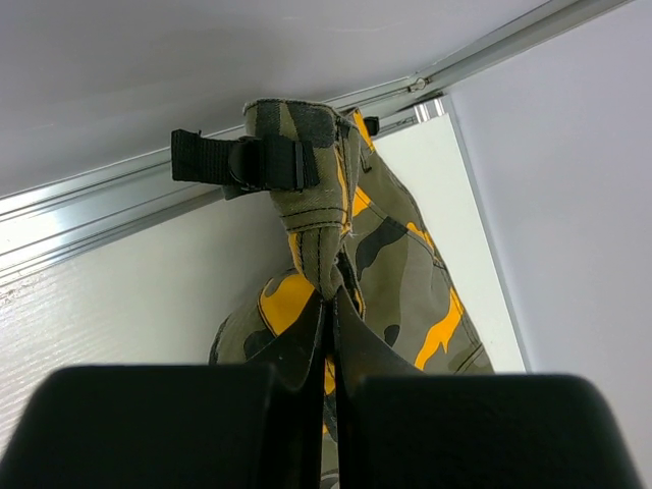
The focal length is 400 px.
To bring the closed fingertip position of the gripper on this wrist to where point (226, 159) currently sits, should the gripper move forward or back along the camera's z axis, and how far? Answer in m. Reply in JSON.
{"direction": "back", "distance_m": 0.040}

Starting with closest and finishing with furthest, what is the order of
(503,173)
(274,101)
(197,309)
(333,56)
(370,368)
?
1. (370,368)
2. (274,101)
3. (333,56)
4. (197,309)
5. (503,173)

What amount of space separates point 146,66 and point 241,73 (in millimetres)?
77

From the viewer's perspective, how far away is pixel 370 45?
0.956ft

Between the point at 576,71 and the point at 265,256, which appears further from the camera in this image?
the point at 576,71

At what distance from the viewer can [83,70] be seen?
6.28 inches

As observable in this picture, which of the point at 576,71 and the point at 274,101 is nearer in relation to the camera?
the point at 274,101

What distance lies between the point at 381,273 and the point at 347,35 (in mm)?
225

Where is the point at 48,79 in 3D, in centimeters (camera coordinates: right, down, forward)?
(-11.2, -6.6, 15.6)

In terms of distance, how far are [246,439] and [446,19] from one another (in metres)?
0.345

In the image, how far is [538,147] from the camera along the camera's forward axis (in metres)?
0.464

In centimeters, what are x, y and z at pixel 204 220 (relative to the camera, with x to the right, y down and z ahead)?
(-10.6, -2.1, 33.1)

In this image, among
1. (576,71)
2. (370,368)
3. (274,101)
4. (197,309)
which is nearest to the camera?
(370,368)

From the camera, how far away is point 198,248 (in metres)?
0.327

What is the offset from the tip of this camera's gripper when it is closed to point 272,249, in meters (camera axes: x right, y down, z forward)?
(-0.051, -0.016, 0.210)

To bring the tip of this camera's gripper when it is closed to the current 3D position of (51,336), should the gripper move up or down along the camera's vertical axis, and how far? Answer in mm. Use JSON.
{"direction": "down", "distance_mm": 43}

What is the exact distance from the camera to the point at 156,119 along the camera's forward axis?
0.872 feet

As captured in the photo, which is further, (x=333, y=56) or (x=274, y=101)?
(x=333, y=56)

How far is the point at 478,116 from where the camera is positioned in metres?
0.506

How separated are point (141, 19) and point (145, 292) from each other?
0.697ft

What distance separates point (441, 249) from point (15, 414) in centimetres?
42.3

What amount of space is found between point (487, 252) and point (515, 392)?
546mm

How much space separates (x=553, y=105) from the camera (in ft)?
1.421

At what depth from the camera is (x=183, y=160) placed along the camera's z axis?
0.348 ft

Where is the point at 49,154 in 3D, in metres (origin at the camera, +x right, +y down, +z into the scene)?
(-0.176, -0.057, 0.246)

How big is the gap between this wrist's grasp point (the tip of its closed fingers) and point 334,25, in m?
0.162

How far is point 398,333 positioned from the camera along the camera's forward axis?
408mm
